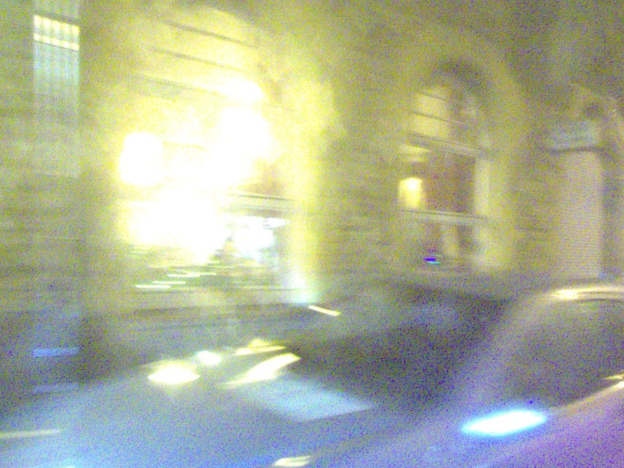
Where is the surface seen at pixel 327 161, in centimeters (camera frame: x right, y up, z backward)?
(18, 75, -635)

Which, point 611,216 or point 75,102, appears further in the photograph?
point 611,216

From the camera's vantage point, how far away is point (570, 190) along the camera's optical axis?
9.45 meters

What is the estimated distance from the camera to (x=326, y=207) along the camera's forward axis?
20.8ft

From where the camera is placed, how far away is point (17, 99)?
4733 mm

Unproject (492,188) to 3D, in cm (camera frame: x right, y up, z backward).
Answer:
(259, 63, -825)

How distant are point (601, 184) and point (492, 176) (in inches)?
121

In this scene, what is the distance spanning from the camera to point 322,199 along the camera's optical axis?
6346 millimetres

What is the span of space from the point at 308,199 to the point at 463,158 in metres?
3.20

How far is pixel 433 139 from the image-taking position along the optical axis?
7.66 meters

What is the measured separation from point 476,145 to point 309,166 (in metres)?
2.95

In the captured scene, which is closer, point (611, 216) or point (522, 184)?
point (522, 184)

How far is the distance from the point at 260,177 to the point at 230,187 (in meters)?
0.38

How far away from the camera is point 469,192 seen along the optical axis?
28.1ft

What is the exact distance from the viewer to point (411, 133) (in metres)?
7.47

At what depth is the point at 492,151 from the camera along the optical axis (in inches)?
327

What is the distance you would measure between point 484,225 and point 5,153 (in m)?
6.02

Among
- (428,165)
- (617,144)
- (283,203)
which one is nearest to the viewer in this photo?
(283,203)

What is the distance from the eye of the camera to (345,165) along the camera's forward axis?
6.46 m

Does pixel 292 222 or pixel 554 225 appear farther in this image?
pixel 554 225

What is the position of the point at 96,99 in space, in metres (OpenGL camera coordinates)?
(-1.74, 1.05, -5.09)

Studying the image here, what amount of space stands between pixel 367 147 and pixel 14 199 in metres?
3.51

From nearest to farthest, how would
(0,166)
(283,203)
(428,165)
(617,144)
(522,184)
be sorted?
1. (0,166)
2. (283,203)
3. (522,184)
4. (428,165)
5. (617,144)
